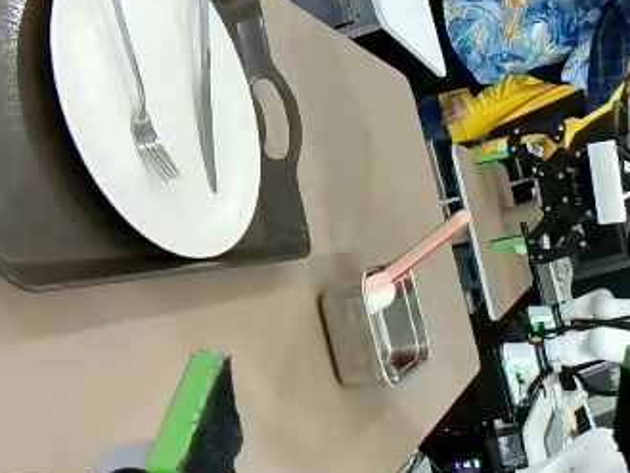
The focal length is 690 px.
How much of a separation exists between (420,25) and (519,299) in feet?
4.697

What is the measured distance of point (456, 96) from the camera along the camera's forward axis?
6.984 feet

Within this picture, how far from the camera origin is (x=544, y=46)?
1943 millimetres

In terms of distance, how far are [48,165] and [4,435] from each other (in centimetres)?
16.6

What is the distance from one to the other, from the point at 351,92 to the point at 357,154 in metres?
0.099

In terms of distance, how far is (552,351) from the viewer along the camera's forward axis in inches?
82.36

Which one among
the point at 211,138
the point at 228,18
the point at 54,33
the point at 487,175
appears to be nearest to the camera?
the point at 54,33

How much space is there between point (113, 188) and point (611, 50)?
1.807 metres

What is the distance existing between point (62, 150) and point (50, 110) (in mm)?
27

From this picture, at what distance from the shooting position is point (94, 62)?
0.449m

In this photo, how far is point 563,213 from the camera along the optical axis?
0.673 metres

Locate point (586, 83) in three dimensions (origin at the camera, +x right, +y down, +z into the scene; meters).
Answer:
(0.830, -0.467, 1.988)

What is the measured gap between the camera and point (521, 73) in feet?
6.786

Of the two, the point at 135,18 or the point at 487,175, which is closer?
the point at 135,18

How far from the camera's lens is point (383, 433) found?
78.7 centimetres

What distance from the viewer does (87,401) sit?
39.6cm

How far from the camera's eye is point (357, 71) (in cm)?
101.5

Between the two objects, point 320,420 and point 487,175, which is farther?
point 487,175

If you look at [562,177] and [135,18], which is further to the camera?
[562,177]

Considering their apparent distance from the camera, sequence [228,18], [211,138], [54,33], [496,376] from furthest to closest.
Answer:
[496,376]
[228,18]
[211,138]
[54,33]

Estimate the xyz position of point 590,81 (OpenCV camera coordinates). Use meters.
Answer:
(0.833, -0.467, 1.963)

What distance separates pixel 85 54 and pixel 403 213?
694 millimetres

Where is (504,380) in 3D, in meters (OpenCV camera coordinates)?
(0.581, 0.457, 2.097)
